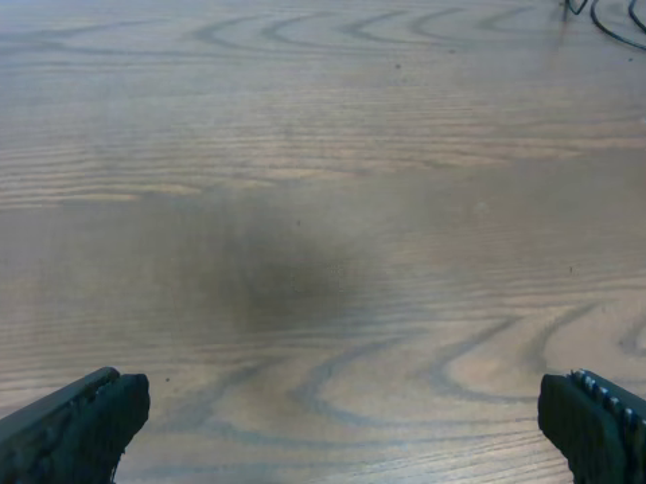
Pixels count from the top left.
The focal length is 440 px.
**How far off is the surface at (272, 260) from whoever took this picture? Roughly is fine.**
0.42 m.

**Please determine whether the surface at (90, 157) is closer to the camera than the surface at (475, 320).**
No.

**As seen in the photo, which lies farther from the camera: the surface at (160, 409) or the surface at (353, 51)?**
The surface at (353, 51).

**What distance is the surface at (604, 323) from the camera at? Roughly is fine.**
0.40 m.

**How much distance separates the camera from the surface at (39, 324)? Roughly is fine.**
0.39 m.

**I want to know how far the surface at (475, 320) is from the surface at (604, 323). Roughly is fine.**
0.13 m.

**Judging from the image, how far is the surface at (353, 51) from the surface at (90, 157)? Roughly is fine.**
0.34 m.

